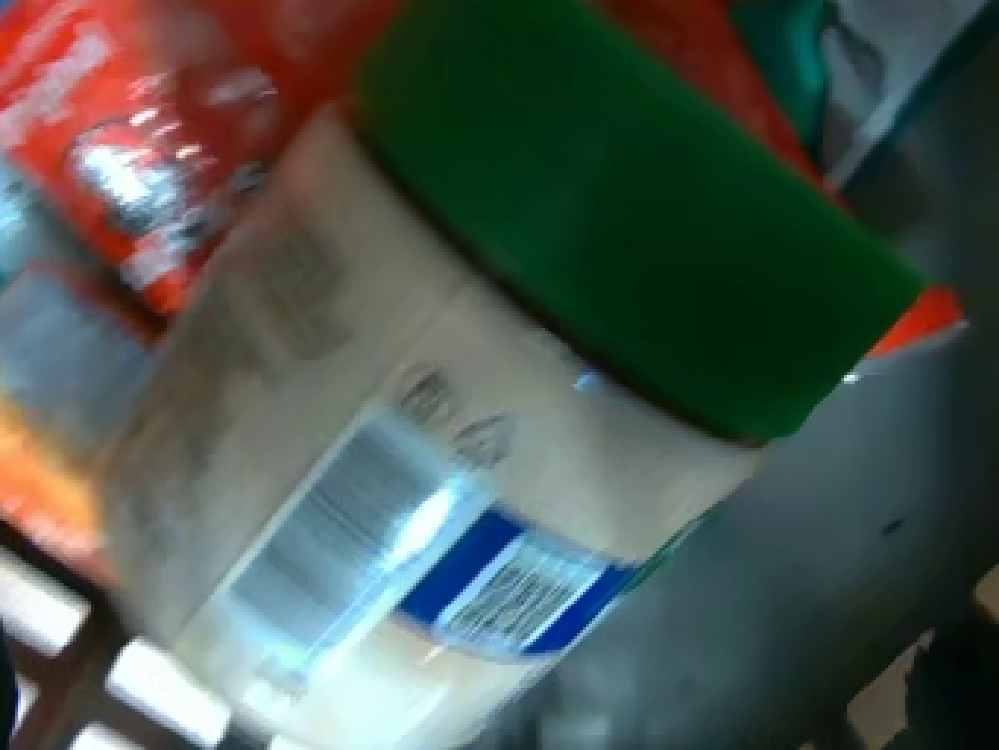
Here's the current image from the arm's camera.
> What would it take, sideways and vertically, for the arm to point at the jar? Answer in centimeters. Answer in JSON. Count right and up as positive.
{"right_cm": 0.2, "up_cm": 2.8}
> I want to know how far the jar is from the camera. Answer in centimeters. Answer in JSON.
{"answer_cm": 8.7}
